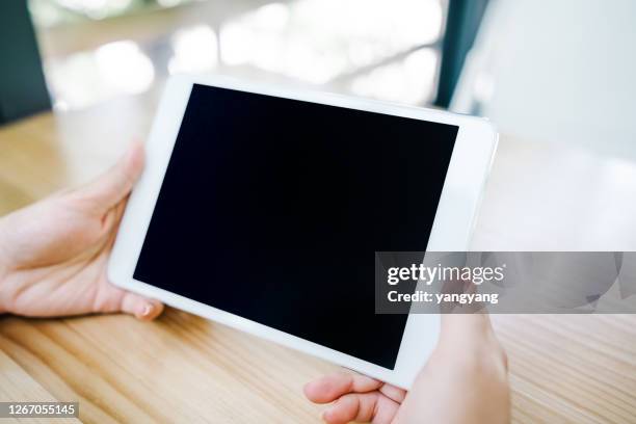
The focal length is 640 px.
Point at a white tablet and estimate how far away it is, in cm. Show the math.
Location: (298, 213)
Opposite edges: (127, 207), (473, 219)
Size in the image = √((473 − 127)² + (219 − 207)²) = 346 px
Physical size ≈ 20.0 cm
Depth = focal length × physical size / size in the image = 640 × 20.0 / 346 = 37.0 cm
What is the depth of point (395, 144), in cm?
35.6
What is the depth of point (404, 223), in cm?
34.9
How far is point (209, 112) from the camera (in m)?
0.405
